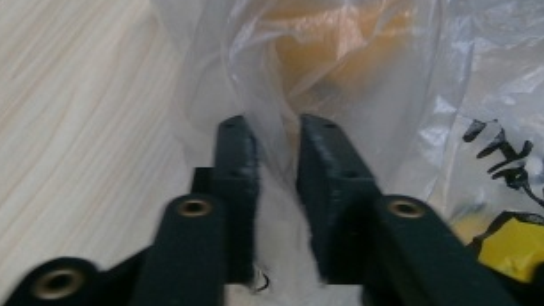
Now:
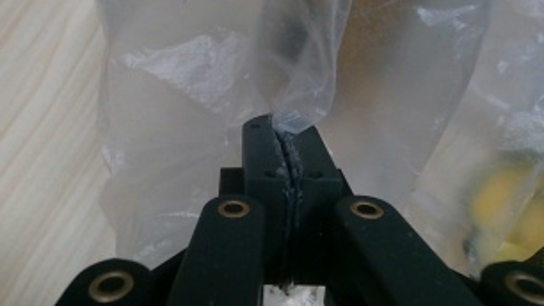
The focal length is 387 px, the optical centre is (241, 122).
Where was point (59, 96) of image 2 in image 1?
[63, 161]
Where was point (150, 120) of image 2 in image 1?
[143, 183]
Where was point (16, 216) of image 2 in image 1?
[17, 269]
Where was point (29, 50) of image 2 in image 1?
[38, 119]
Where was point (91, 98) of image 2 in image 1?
[91, 163]
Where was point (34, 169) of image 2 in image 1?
[36, 226]
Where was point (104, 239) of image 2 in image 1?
hidden
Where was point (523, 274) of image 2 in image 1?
on the gripper
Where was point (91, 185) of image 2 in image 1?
[87, 242]
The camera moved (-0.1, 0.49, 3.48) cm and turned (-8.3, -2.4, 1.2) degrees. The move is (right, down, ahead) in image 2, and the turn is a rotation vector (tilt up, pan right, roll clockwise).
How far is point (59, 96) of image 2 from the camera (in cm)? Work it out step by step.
Match in image 1: (63, 161)
Lens distortion: small
Corrected for the turn = (63, 161) rotated by (8.3, 2.4, -1.2) degrees = (83, 108)
Disparity in x = 83 − 59 = 24 px
Pixels from centre = 83 − 241 = -158 px
Depth = (focal length × move right − pixels from centre × move ahead) ÷ disparity = (387 × (-0.1) − (-158) × 3.48) ÷ 24 = (-38.7 − (-549.84)) ÷ 24 = 511.14 ÷ 24 = 21.3 cm
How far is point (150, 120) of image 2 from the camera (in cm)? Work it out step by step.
Match in image 1: (143, 183)
Lens distortion: small
Corrected for the turn = (143, 183) rotated by (8.3, 2.4, -1.2) degrees = (162, 128)
Disparity in x = 162 − 150 = 12 px
Pixels from centre = 162 − 241 = -79 px
Depth = (focal length × move right − pixels from centre × move ahead) ÷ disparity = (387 × (-0.1) − (-79) × 3.48) ÷ 12 = (-38.7 − (-274.92)) ÷ 12 = 236.22 ÷ 12 = 19.7 cm
